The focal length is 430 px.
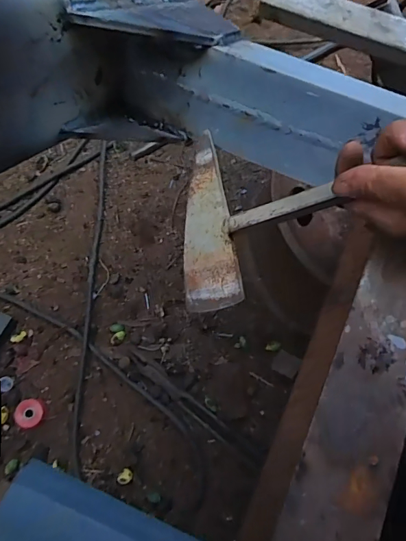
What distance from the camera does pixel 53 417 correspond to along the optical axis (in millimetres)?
913

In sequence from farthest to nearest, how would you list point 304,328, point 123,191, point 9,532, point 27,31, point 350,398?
point 123,191
point 304,328
point 350,398
point 27,31
point 9,532

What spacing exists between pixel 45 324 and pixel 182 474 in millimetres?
446

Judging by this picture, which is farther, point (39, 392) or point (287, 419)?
point (39, 392)

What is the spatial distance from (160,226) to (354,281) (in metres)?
0.521

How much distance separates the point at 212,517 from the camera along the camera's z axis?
0.845 meters

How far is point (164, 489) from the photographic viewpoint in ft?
2.863

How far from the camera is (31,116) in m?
0.368

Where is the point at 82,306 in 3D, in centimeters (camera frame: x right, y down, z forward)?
(-27.9, 8.3, 99.2)

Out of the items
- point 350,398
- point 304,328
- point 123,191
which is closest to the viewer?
point 350,398

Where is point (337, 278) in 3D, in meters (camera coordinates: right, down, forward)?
(0.234, 0.014, 0.743)

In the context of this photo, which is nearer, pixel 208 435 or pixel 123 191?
pixel 208 435

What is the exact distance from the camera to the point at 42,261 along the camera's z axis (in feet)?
3.395

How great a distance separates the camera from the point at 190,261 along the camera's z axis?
36.6cm

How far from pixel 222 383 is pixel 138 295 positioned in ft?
0.917

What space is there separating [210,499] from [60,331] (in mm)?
479

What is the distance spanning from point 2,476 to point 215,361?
19.66 inches

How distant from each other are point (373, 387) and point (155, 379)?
0.558m

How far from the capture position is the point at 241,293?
13.31 inches

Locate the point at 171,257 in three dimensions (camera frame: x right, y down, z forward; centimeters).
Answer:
(-7.6, -3.1, 103.7)

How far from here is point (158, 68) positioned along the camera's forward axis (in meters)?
0.450

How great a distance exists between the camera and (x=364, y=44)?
624 mm

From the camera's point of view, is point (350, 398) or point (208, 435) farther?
point (208, 435)
